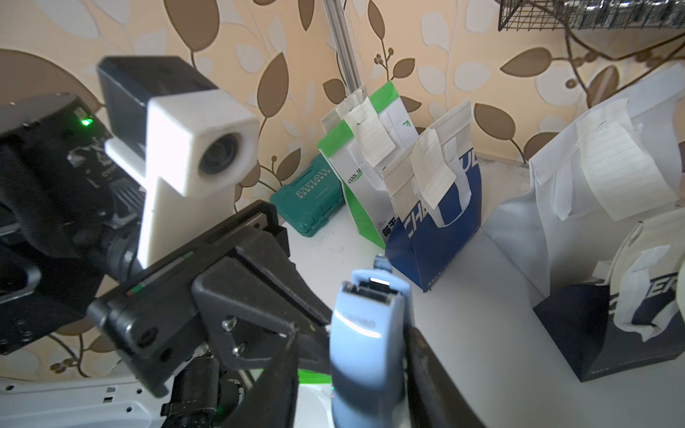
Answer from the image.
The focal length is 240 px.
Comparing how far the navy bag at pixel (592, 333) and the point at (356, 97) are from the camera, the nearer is the navy bag at pixel (592, 333).
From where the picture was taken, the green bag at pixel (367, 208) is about 46.8 cm away.
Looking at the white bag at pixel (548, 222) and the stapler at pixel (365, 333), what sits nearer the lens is the stapler.
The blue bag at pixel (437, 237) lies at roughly 42.1 cm from the camera.
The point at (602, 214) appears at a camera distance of 32.3 cm.
